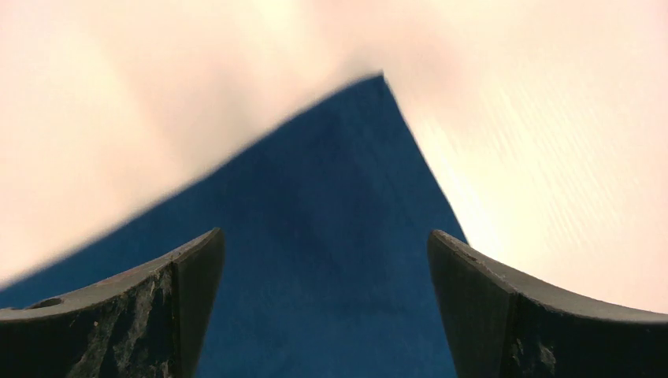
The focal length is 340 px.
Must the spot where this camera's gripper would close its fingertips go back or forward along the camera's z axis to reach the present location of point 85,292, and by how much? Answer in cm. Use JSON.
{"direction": "back", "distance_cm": 6.6}

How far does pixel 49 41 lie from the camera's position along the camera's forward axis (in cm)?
19.7

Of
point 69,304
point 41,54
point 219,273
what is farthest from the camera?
point 41,54

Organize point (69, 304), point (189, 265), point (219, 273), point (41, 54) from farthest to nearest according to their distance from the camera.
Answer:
point (41, 54)
point (219, 273)
point (189, 265)
point (69, 304)

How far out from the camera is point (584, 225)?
8.03 inches

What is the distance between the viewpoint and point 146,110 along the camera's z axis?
0.200 metres

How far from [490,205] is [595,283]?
83 millimetres

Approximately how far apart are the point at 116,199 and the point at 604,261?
0.983ft

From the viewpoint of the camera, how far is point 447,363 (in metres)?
0.212

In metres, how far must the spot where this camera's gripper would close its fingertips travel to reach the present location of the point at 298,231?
0.059

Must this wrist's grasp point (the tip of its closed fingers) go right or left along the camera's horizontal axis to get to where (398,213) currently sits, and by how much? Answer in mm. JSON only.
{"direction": "right", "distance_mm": 42}

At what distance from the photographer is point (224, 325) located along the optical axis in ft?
0.690

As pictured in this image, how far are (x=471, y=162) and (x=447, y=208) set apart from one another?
31 mm

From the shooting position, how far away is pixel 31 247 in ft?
0.679

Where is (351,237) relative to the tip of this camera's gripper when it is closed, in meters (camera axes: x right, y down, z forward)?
(0.014, 0.007, 0.056)

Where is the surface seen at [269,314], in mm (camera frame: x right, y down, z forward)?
(-40, 76, 210)

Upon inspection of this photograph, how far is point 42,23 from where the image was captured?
19.6 cm

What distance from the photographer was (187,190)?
0.668 feet

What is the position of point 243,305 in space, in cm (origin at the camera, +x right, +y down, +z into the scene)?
(-5.6, 7.0, 20.9)

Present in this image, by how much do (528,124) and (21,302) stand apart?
1.074ft

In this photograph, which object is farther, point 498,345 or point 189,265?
point 189,265

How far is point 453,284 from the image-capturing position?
0.121m

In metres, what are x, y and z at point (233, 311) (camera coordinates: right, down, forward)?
(-0.062, 0.074, 0.210)

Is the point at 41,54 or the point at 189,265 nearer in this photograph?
the point at 189,265

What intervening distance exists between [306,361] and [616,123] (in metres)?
0.236

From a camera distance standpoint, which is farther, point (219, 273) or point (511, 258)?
point (511, 258)

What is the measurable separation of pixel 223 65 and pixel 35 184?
13.6cm
